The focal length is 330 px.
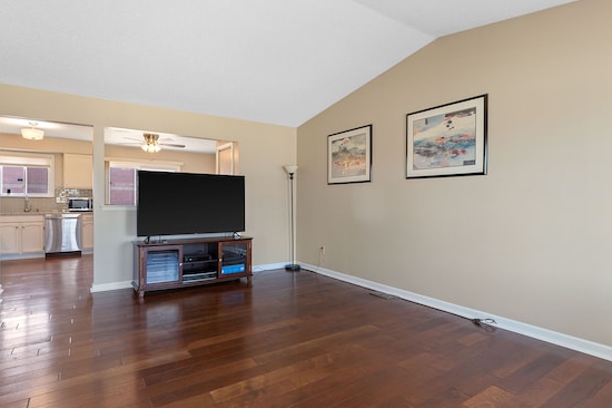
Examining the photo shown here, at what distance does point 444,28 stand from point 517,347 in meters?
2.93

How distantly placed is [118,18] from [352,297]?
3.67 metres

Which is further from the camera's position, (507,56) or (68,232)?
(68,232)

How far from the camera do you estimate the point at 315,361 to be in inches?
93.2

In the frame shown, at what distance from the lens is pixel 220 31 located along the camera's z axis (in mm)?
3087

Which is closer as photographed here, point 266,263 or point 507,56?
point 507,56

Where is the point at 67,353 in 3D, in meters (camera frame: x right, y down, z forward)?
(-1.75, 1.10, 2.37)

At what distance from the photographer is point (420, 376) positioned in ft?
7.29

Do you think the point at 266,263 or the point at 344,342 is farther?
the point at 266,263

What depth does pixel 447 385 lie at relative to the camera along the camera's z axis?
2124mm

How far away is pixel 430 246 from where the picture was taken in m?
3.70

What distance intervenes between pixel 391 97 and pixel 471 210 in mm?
1654

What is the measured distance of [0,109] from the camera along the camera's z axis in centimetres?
341

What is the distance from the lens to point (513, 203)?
3036mm

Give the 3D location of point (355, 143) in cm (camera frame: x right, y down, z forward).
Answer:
(67, -84, 456)

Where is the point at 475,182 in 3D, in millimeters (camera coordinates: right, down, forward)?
(1639, -214, 3288)

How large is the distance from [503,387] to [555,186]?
165 centimetres

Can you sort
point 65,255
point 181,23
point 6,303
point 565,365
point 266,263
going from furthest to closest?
point 65,255 → point 266,263 → point 6,303 → point 181,23 → point 565,365

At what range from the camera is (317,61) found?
12.5 ft

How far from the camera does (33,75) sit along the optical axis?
3.32m

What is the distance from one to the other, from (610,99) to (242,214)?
4.02m

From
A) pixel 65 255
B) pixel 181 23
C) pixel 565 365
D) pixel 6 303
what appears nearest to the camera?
pixel 565 365

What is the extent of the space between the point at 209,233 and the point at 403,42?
11.1ft
